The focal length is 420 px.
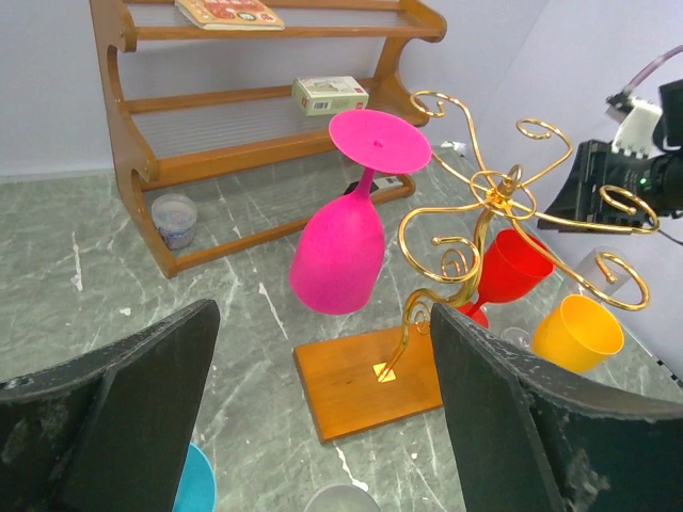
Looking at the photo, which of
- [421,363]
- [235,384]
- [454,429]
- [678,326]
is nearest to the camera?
[454,429]

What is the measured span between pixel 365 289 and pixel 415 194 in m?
0.512

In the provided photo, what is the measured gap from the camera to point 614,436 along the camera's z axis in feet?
0.183

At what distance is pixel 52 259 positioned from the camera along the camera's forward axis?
542mm

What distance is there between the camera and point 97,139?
0.637 m

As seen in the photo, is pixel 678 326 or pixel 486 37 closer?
pixel 678 326

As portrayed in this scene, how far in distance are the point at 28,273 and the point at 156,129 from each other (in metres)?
0.243

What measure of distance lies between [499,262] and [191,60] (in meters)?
0.527

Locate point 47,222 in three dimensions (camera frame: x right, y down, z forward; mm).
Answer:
(-408, -51, 576)

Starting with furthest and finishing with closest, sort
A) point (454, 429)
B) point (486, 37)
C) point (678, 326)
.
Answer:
point (486, 37)
point (678, 326)
point (454, 429)

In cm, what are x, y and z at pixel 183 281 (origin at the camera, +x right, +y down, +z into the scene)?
(-21.6, 3.1, 57.3)

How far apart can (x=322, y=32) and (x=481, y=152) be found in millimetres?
621

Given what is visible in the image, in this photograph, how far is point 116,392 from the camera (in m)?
0.083

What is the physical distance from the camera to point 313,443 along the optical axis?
0.479 metres

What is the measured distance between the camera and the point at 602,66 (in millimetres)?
761

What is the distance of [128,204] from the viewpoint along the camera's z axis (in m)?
0.605

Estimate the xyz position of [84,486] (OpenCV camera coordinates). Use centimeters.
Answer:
(-4.7, 4.2, 7.6)

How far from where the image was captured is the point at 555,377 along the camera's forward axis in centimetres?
8.5

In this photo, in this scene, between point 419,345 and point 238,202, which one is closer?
point 419,345

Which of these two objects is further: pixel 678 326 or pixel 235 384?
pixel 678 326

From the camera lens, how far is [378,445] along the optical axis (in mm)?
496

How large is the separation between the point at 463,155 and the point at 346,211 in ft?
2.715

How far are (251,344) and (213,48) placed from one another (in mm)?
437
